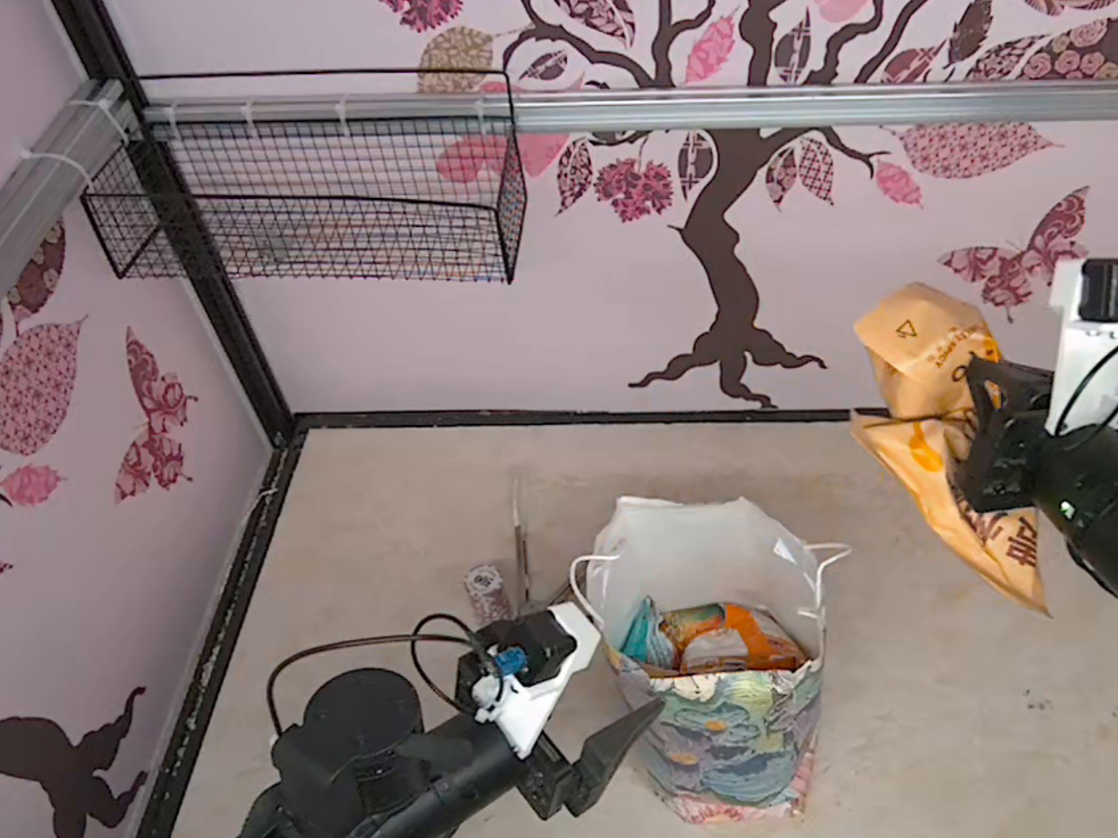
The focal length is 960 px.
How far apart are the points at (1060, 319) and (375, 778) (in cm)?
42.2
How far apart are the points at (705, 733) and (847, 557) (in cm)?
18.8
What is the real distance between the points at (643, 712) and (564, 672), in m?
0.094
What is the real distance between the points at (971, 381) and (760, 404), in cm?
66.9
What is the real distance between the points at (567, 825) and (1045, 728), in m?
0.485
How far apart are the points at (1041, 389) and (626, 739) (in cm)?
31.9
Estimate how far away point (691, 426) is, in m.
1.243
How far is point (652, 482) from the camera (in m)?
1.150
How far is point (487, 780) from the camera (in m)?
0.570
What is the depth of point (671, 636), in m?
0.931
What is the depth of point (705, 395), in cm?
126.7
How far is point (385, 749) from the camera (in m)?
0.476
